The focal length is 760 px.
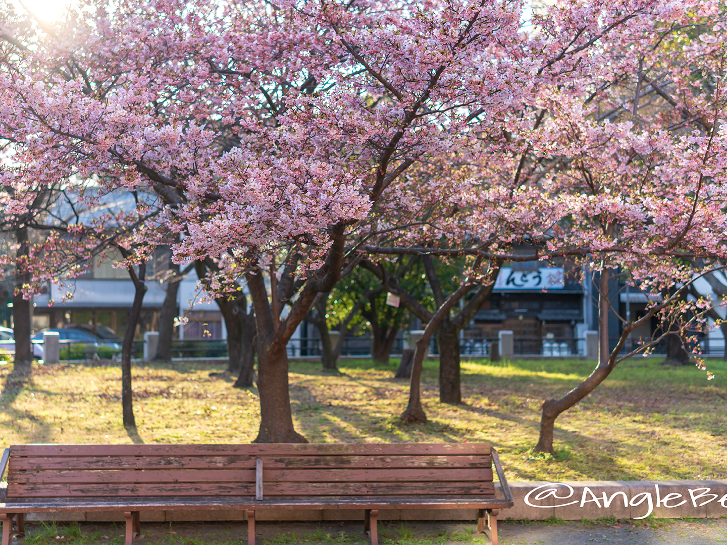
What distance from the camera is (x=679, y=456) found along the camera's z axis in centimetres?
943

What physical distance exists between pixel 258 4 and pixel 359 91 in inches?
128

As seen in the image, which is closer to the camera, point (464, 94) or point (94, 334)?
point (464, 94)

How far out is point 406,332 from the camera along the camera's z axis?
94.4ft

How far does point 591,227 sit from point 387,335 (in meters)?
18.0

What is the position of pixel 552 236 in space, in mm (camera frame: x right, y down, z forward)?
(2524, -477, 10318)

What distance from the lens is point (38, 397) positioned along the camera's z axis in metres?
15.0

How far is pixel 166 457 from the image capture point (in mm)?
6382

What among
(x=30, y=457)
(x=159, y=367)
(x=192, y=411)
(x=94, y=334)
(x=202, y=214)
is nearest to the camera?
(x=30, y=457)

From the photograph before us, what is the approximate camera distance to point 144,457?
6357mm

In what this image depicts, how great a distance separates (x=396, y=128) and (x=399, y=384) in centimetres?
1284

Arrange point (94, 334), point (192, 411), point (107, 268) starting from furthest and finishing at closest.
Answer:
point (107, 268) > point (94, 334) > point (192, 411)

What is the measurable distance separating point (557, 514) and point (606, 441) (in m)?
3.87

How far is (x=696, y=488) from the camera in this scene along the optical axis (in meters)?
7.15

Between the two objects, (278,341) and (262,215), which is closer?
(262,215)

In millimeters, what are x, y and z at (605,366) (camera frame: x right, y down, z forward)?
(2734, 1060, 8757)

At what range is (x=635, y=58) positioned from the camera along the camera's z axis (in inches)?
395

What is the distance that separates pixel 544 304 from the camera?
45.1 metres

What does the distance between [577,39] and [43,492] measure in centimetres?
681

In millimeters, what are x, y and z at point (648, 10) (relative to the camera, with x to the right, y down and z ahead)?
(2888, -2659, 7881)

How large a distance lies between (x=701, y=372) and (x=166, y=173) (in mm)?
18277

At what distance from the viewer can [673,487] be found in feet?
23.4
